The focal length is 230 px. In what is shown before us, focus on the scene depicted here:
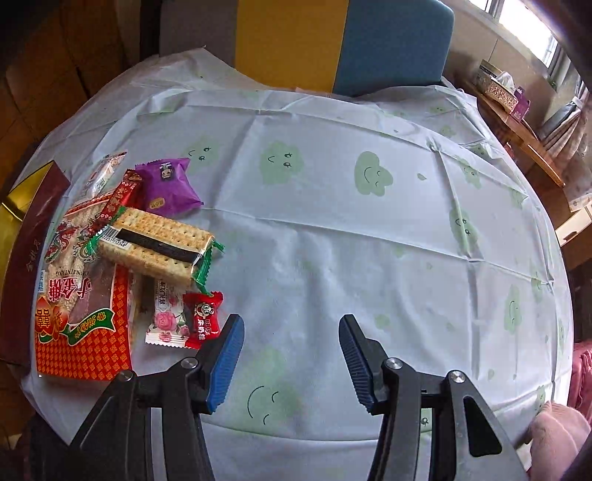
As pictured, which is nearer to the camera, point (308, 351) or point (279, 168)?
point (308, 351)

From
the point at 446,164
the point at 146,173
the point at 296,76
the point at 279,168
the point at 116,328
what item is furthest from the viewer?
the point at 296,76

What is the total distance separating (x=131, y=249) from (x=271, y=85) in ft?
2.659

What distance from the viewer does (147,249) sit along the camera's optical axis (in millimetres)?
135

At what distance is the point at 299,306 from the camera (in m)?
0.161

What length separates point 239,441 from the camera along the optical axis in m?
0.115

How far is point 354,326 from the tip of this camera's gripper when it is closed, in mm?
38

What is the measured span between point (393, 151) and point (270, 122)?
0.156 m

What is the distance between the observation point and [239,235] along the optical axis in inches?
7.10

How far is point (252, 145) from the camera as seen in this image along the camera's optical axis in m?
0.225

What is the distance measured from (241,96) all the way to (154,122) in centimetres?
13.2

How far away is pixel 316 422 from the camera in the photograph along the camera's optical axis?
4.93 inches

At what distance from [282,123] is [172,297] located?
229 mm

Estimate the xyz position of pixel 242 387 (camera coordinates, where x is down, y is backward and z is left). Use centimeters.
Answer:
(8.7, -13.3, 3.2)

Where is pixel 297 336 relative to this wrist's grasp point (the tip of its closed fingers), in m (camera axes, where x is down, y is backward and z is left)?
(0.018, -0.022, -0.003)

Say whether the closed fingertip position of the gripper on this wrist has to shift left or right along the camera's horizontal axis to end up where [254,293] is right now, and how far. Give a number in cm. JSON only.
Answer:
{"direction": "left", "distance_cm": 2.8}

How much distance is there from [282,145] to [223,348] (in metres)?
0.216

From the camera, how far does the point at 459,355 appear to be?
0.481 ft

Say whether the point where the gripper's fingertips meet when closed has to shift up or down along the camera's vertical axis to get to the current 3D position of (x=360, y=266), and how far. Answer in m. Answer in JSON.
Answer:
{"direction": "up", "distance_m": 0.030}

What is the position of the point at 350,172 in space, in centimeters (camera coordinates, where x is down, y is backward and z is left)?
(-8.9, -21.8, -6.2)

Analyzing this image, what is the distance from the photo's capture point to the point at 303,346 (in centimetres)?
14.9

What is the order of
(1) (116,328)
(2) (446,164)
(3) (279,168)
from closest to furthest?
(1) (116,328)
(3) (279,168)
(2) (446,164)

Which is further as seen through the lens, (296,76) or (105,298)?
(296,76)

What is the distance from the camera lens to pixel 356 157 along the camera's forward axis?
0.749 ft

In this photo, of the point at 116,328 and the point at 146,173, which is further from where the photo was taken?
the point at 146,173

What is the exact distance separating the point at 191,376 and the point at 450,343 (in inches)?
7.74

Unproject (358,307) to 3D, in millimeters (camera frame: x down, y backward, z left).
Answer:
(37, -163, -51)
